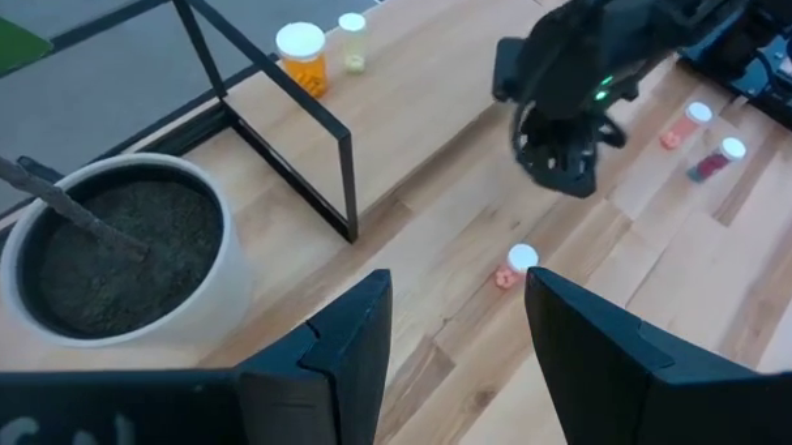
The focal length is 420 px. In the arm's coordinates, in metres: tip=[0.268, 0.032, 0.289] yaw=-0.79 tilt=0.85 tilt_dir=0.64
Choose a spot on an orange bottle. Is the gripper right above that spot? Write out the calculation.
Orange bottle: at (302, 38)
Spot straight below the gripper: (381, 393)
Gap right in the picture ≈ -0.095 m
Gap up in the picture ≈ 0.301 m
Picture right, in the arm's axes = (cos(yaw), sin(yaw)) = (cos(-0.79), sin(-0.79)) = (0.704, -0.710)
Picture up, in the arm's axes = (-sin(yaw), cos(yaw)) = (0.710, 0.704)
Move = gap right × picture right + gap up × picture up = -0.095 × (0.704, -0.710) + 0.301 × (0.710, 0.704) = (0.147, 0.279) m
Goal = tip + move = (0.268, 0.032) + (0.147, 0.279) = (0.415, 0.311) m
Length of the move = √(0.147² + 0.279²) = 0.315 m
Lined up (within 0.02 m)? 0.315 ≥ 0.02, so no
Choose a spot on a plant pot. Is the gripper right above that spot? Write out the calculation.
Plant pot: at (95, 299)
Spot straight below the gripper: (381, 393)
Gap right in the picture ≈ -0.195 m
Gap up in the picture ≈ 0.044 m
Picture right, in the arm's axes = (cos(yaw), sin(yaw)) = (cos(-0.79), sin(-0.79)) = (0.704, -0.710)
Picture up, in the arm's axes = (-sin(yaw), cos(yaw)) = (0.710, 0.704)
Move = gap right × picture right + gap up × picture up = -0.195 × (0.704, -0.710) + 0.044 × (0.710, 0.704) = (-0.106, 0.169) m
Goal = tip + move = (0.268, 0.032) + (-0.106, 0.169) = (0.162, 0.201) m
Length of the move = √((-0.106)² + 0.169²) = 0.199 m
Lined up (within 0.02 m)? 0.199 ≥ 0.02, so no
